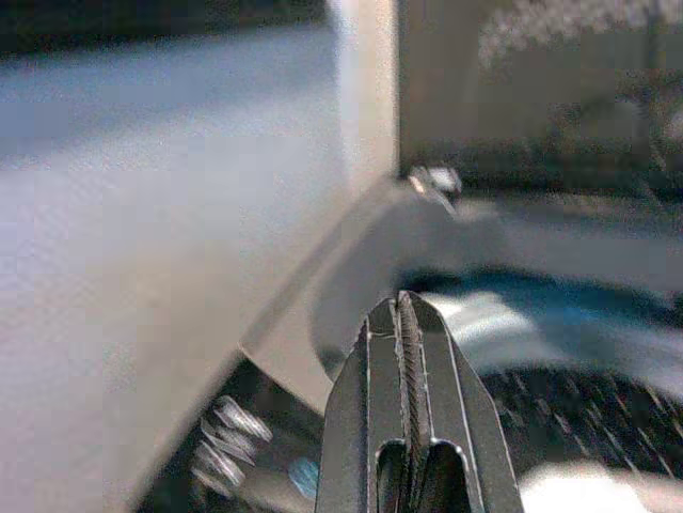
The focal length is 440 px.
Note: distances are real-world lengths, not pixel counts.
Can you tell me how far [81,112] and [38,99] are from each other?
2.9 centimetres

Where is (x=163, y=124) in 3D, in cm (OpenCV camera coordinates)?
(-15.6, -11.1, 36.7)

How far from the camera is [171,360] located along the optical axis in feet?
1.35

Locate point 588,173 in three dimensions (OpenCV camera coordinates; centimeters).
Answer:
(21.4, -7.2, 38.1)

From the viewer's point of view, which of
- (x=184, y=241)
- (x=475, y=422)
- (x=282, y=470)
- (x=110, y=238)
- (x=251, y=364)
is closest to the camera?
(x=475, y=422)

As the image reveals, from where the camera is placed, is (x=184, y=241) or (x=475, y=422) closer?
(x=475, y=422)

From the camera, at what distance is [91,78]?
30.3 centimetres

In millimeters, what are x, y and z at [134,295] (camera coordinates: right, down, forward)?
(-181, 34, 366)

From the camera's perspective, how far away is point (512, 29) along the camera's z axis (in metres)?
0.36

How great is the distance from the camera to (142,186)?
35.7cm

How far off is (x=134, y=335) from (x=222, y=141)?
0.657 feet

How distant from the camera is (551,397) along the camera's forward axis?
49.7 cm

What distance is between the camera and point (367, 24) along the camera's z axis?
57.5 cm

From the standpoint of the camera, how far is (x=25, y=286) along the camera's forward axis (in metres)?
0.29

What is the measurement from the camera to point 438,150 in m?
0.43

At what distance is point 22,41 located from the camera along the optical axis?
0.859 ft

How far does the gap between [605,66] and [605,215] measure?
4.81 inches

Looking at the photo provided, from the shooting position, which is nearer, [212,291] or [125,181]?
[125,181]

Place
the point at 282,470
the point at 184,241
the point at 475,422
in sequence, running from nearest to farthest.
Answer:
1. the point at 475,422
2. the point at 282,470
3. the point at 184,241

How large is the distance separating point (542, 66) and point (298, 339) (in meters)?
0.30

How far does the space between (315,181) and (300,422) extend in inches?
16.23

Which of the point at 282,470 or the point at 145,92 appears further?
the point at 145,92

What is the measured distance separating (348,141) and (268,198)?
0.20 metres
